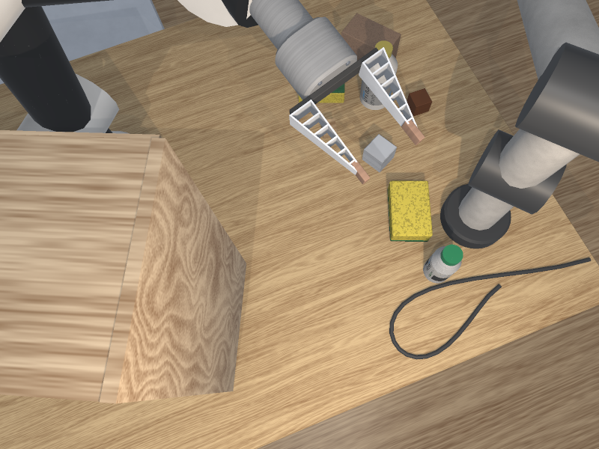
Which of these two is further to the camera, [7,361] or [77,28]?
[77,28]

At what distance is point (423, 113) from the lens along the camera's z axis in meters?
0.857

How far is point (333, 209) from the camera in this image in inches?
31.47

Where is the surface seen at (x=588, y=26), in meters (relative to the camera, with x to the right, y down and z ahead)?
(0.292, -0.200, 0.444)

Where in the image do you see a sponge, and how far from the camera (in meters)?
[409, 211], 0.755 meters

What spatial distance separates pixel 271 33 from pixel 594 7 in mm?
2097

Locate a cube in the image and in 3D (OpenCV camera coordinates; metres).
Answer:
(418, 102), at (0.225, -0.230, 0.828)

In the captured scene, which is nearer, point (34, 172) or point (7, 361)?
point (7, 361)

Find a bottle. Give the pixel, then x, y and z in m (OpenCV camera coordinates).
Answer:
(443, 263), at (0.218, 0.060, 0.667)

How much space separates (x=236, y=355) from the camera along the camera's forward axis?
2.349ft

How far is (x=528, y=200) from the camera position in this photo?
0.574 meters

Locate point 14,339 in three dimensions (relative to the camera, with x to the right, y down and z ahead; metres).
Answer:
(-0.210, 0.085, 0.324)

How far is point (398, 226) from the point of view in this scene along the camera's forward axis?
74.7cm

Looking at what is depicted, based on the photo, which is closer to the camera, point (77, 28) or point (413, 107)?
point (413, 107)

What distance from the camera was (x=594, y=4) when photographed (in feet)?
6.268

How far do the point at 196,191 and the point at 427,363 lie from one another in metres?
0.468

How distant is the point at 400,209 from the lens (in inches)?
29.80

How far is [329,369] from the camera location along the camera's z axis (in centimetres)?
70.7

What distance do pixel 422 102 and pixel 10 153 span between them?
67.8 cm

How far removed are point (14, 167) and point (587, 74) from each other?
0.497 metres
